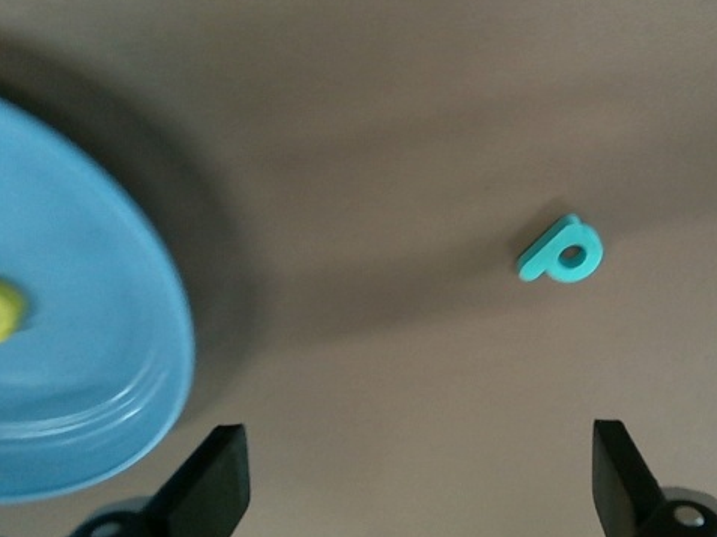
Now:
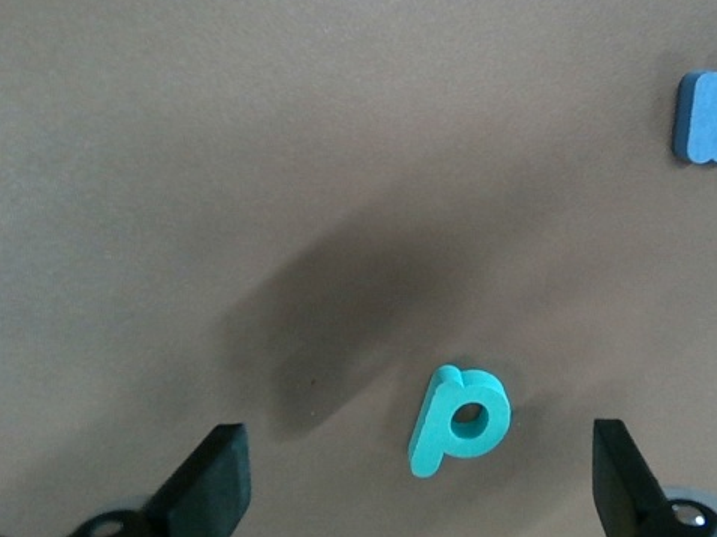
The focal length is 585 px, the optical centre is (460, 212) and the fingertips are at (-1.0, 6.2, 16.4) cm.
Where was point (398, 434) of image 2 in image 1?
[519, 245]
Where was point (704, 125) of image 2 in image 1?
out of view
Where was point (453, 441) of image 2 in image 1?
[554, 266]
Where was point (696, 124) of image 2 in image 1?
out of view
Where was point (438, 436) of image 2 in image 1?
[547, 258]
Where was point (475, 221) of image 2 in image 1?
[642, 131]
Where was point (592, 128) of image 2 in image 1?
out of view
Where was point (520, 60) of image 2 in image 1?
out of view
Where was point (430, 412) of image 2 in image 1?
[551, 241]
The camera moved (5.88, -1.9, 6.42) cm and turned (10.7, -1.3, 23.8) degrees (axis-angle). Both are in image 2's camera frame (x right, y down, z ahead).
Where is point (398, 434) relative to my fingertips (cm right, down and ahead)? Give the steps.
Same point in image 1: (519, 245)
Lens distortion: small
Without the rotation = (519, 245) rotated by (-10.7, 1.3, -23.8) degrees = (565, 324)
Disparity in x = 565 - 398 = 167 px
Pixels from centre = 565 - 460 = 105 px
Depth = (focal length * move right - pixels from centre * move ahead) / disparity = (585 * 5.88 - 105 * 6.42) / 167 = (3439.8 - 674.1) / 167 = 2765.7 / 167 = 16.6 cm
Right of the camera = (x - centre x) * depth / focal length = (398 - 460) * 16.6 / 585 = -1.8 cm
Down from the camera = (y - centre y) * depth / focal length = (434 - 212) * 16.6 / 585 = 6.3 cm
Offset = (right, down, depth) - fingertips = (-1.8, 6.3, 16.6) - (-1.0, 6.2, 16.4) = (-0.8, 0.1, 0.2) cm
Between the fingers? yes
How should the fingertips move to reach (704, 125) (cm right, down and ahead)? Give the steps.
Same point in image 1: out of view, so can't triangulate
Estimated depth ~ 15.2 cm
Right of the camera = (x - centre x) * depth / focal length = (704 - 460) * 15.2 / 585 = 6.3 cm
Down from the camera = (y - centre y) * depth / focal length = (125 - 212) * 15.2 / 585 = -2.3 cm
Offset = (right, down, depth) - fingertips = (6.3, -2.3, 15.2) - (-1.0, 6.2, 16.4) = (7.3, -8.5, -1.2) cm
Between the fingers? no
